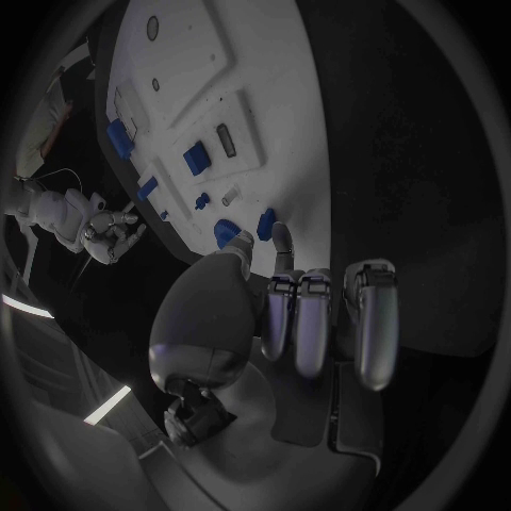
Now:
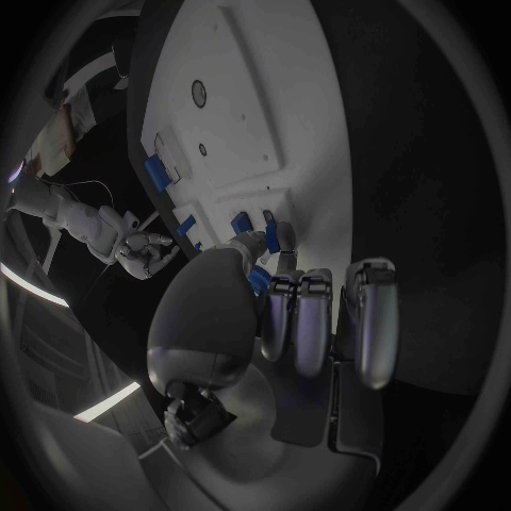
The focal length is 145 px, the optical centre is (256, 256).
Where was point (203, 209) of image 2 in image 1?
[164, 164]
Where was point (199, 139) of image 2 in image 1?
[152, 74]
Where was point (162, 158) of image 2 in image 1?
[122, 117]
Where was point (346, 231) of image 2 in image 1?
[319, 124]
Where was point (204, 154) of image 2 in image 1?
[157, 89]
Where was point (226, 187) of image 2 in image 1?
[181, 123]
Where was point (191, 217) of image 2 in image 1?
[152, 179]
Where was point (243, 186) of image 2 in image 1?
[196, 112]
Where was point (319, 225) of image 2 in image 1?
[285, 126]
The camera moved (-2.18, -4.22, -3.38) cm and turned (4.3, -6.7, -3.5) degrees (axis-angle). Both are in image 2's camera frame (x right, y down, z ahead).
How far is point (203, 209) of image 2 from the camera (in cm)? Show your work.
In image 1: (164, 164)
Lens distortion: too large to triangulate
Depth by eye: about 24.0 cm
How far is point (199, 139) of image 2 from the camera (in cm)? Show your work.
In image 1: (152, 74)
Lens distortion: too large to triangulate
Depth by eye: about 13.1 cm
